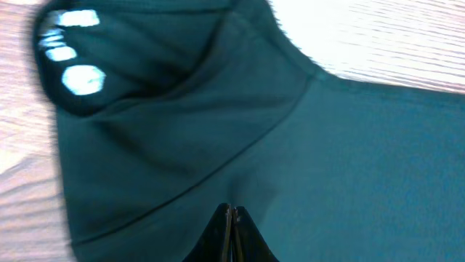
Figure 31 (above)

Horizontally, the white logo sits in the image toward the left.
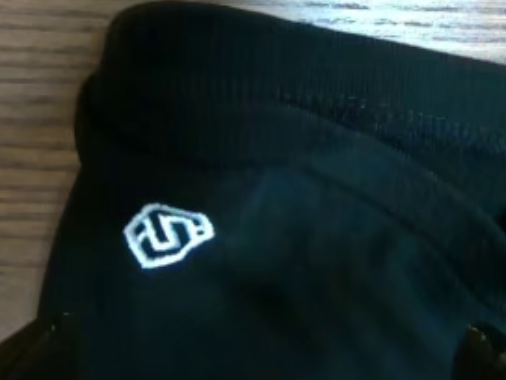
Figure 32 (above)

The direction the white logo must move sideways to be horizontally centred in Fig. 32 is right.
